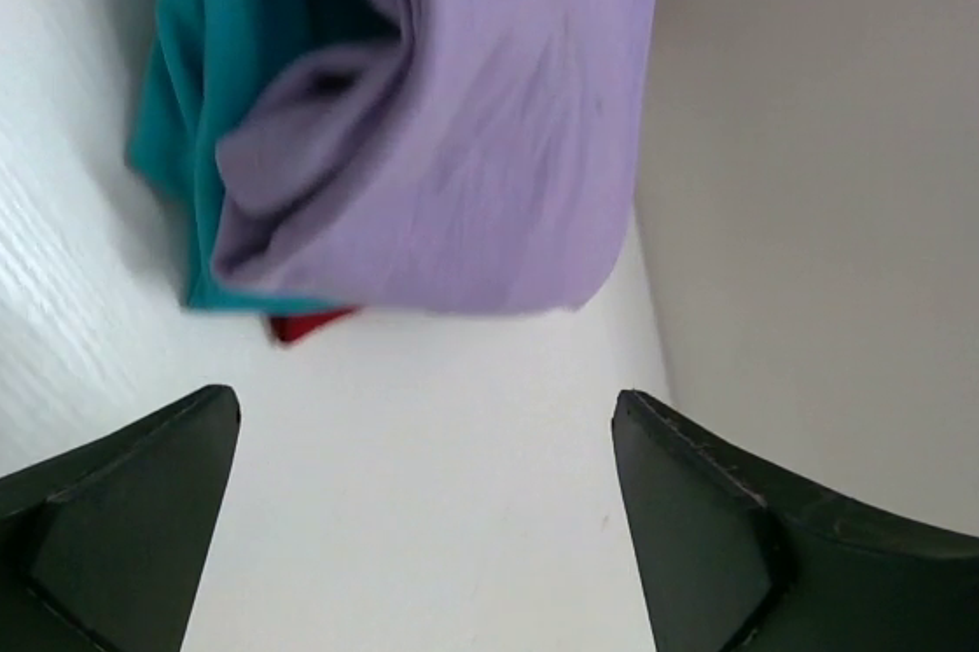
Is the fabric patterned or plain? Plain, with some creases
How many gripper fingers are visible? There are two gripper fingers visible.
Sideways move to line up with the lavender shirt near [460, 128], please. right by 0.4 inches
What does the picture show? Purple, teal and red fabric items lie stacked on a white surface, with two dark gripper fingers in the foreground.
Would moving the gripper 2.7 inches in its pointing direction leave it still before the lavender shirt near [460, 128]? Answer yes or no. yes
